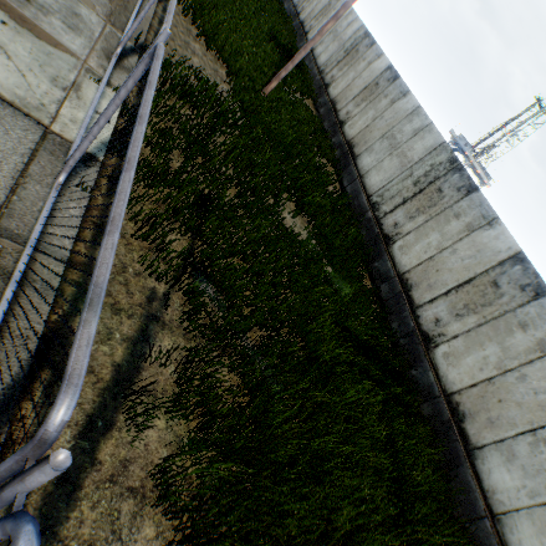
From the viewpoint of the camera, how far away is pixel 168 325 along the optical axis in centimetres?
511

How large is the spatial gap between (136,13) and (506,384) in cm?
1102

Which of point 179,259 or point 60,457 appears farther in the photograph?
point 179,259

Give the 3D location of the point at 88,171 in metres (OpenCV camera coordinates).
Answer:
(-2.39, -1.32, 5.30)

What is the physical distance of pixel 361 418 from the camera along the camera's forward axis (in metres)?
6.38

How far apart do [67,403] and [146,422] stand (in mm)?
3068

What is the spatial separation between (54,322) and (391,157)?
1259cm

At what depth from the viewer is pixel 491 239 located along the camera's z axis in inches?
386

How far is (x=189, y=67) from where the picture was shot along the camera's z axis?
9832mm

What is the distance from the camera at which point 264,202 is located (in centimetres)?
886

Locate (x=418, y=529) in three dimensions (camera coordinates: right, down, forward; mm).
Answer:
(2183, 3833, 5769)

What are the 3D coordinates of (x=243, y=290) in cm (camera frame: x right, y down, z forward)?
(-46, 28, 628)

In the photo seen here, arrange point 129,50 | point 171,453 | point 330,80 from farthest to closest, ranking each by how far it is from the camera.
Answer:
point 330,80 > point 129,50 > point 171,453

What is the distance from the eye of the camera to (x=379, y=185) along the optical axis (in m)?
13.7

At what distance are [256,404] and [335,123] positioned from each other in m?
15.2

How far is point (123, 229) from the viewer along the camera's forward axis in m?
5.45

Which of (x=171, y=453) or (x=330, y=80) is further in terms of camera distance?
(x=330, y=80)

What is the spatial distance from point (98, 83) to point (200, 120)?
2.56 meters

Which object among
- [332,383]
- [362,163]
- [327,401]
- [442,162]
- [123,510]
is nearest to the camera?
[123,510]

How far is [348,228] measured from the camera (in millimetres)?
11500

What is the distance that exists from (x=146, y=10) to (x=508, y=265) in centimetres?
900

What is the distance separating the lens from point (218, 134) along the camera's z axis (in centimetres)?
942

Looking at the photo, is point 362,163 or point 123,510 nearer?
point 123,510
